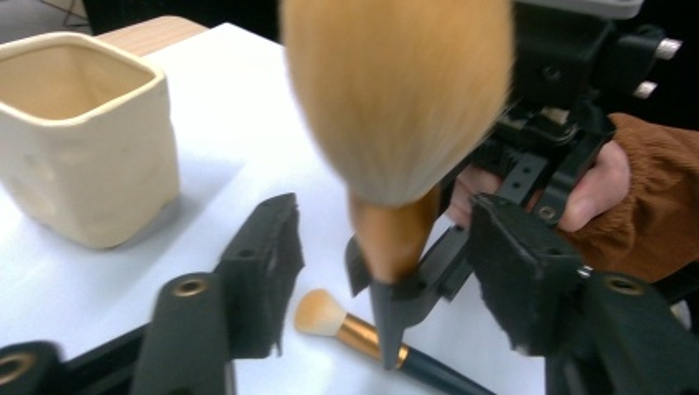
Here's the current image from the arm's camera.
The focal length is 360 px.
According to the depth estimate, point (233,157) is 0.342 m from the camera.
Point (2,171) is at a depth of 0.205 m.
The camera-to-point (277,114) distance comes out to 0.407 m.
